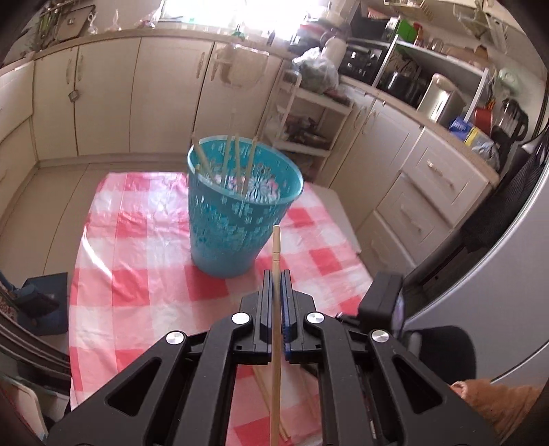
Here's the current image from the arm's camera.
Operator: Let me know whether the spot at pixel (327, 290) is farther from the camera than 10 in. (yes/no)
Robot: yes
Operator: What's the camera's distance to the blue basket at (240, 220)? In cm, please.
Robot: Around 20.3 cm.
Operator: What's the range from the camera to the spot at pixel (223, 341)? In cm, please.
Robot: The depth is 6.6 cm.
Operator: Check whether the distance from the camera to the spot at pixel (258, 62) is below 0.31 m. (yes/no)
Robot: no
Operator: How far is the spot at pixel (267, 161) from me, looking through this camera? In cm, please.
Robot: It's about 28.0 cm away.
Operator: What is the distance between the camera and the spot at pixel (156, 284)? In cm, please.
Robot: I'd say 24.6 cm.
